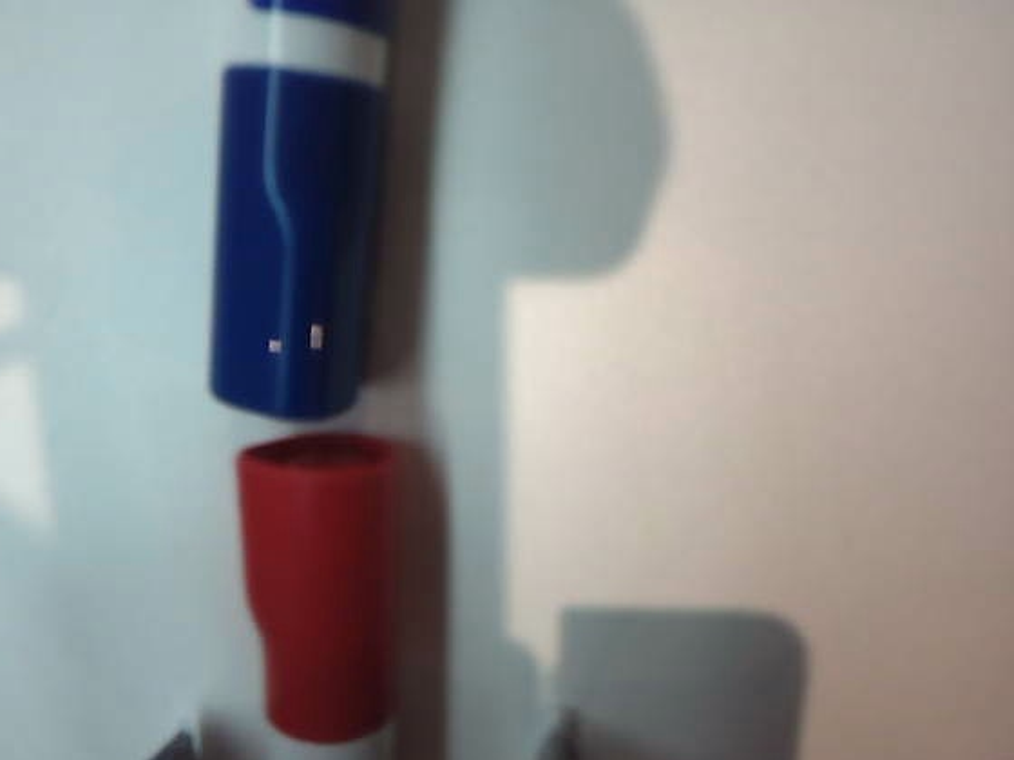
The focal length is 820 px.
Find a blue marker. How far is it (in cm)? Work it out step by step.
Position in the image: (303, 98)
Edges: (220, 202), (373, 211)
Apparent size = √((373 − 220)² + (211 − 202)²) = 153 px
Actual size ≈ 1.4 cm
Depth = focal length × actual size ÷ apparent size = 820 × 1.4 ÷ 153 = 7.5 cm
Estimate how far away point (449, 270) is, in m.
0.085
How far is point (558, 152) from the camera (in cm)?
8.2
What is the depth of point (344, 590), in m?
0.083
